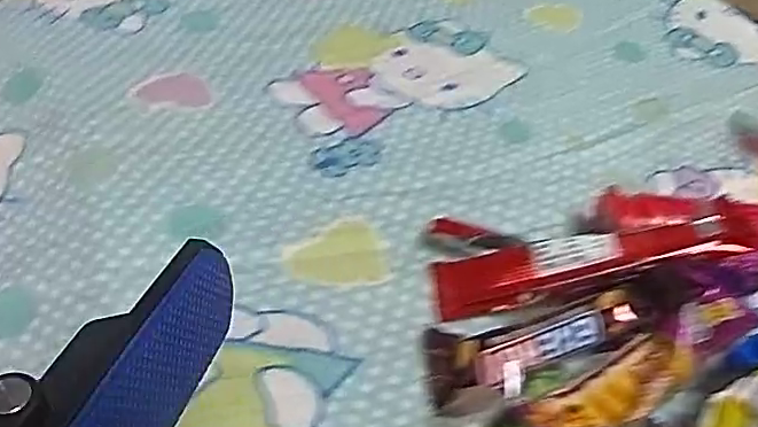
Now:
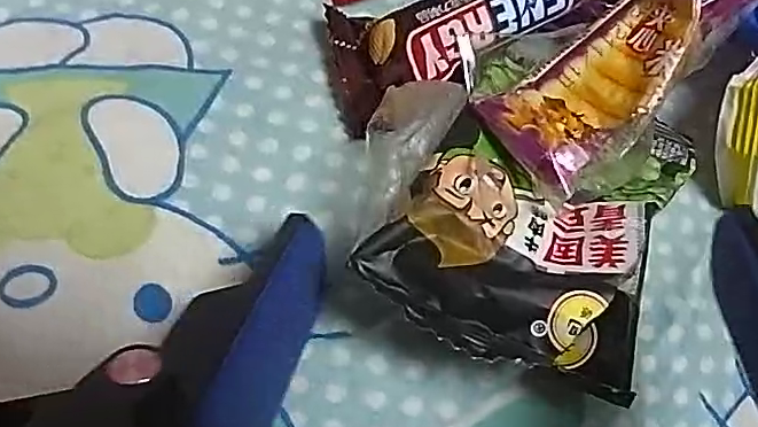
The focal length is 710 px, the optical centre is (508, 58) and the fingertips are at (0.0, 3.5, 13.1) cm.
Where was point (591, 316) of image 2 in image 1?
out of view
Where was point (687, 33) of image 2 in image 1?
[677, 365]
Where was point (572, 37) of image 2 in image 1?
[596, 362]
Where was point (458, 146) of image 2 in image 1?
out of view
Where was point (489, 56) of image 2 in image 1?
[536, 371]
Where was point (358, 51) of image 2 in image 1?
[447, 357]
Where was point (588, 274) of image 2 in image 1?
out of view
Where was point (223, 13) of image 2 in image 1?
[359, 319]
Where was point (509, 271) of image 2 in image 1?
out of view
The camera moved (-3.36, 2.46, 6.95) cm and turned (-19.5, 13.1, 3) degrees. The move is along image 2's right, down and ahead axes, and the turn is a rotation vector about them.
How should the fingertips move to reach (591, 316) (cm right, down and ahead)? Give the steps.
Match in image 1: out of view, so can't triangulate
Depth ~ 11.1 cm
Right of the camera ~ 1.4 cm
Down from the camera ~ 4.2 cm
Offset = (right, down, depth) - fingertips = (1.4, 4.2, 11.1) - (0.0, 3.5, 13.1) = (1.4, 0.7, -2.0) cm
Between the fingers? yes
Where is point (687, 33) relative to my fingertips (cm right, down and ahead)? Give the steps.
Match in image 1: (677, 365)
Lens distortion: too large to triangulate
Depth ~ 15.0 cm
Right of the camera = (x - centre x) * depth / focal length = (687 - 508) * 15.0 / 710 = 3.8 cm
Down from the camera = (y - centre y) * depth / focal length = (33 - 58) * 15.0 / 710 = -0.5 cm
Offset = (right, down, depth) - fingertips = (3.8, -0.5, 15.0) - (0.0, 3.5, 13.1) = (3.8, -4.0, 1.9) cm
Between the fingers? no
